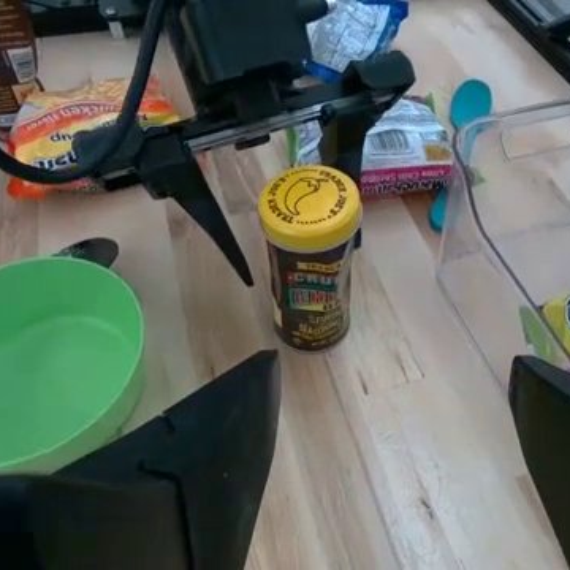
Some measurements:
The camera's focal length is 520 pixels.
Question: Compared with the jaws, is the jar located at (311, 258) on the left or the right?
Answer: left

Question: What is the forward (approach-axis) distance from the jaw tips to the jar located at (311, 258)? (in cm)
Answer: 14.1 cm

